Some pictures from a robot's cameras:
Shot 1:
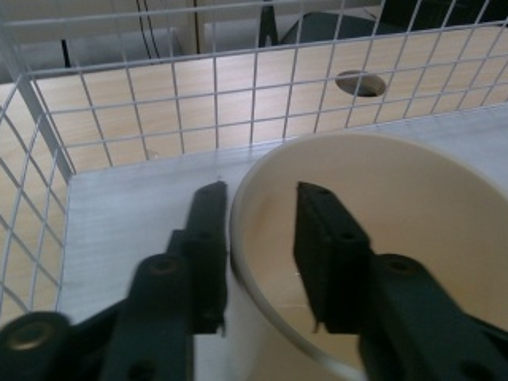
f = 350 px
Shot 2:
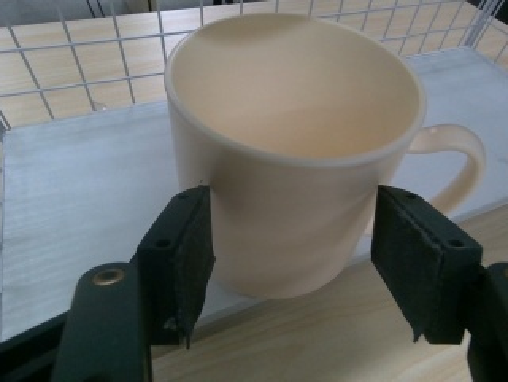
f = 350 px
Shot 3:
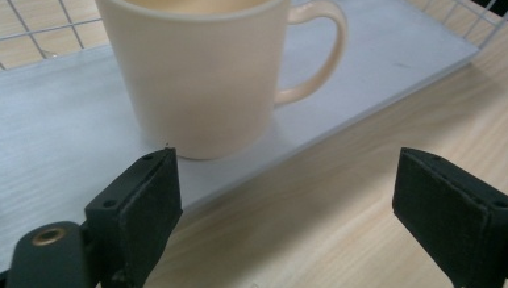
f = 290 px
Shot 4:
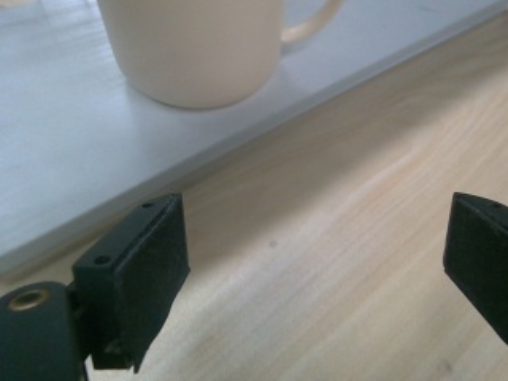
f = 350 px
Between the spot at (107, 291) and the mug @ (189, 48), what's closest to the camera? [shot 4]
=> The spot at (107, 291) is the nearer one.
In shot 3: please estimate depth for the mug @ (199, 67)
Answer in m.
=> Somewhere near 0.115 meters.
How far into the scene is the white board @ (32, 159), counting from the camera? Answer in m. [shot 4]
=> Looks like 0.157 meters.
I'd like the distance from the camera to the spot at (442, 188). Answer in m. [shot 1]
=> Roughly 0.150 meters.
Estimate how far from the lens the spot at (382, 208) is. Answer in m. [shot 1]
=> That's 0.165 meters.
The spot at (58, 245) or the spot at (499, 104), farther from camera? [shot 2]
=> The spot at (499, 104), it's more distant.
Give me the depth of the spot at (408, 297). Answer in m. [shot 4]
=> Roughly 0.146 meters.
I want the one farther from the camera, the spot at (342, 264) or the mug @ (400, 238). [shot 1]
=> The mug @ (400, 238) is further.
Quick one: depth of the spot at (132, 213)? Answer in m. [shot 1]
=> The camera is 0.206 meters from the spot at (132, 213).
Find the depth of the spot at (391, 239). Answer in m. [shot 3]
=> Estimated at 0.168 meters.
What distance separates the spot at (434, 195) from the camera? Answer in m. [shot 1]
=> The camera is 0.153 meters from the spot at (434, 195).
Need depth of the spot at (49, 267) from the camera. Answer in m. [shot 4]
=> It's roughly 0.148 meters from the lens.
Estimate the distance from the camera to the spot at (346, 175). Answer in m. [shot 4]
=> Somewhere near 0.179 meters.
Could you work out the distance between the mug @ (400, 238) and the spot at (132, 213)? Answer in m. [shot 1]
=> Straight line: 0.149 meters.
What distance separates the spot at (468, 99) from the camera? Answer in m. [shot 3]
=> Somewhere near 0.250 meters.
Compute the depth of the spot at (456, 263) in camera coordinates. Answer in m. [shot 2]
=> Depth: 0.069 meters.
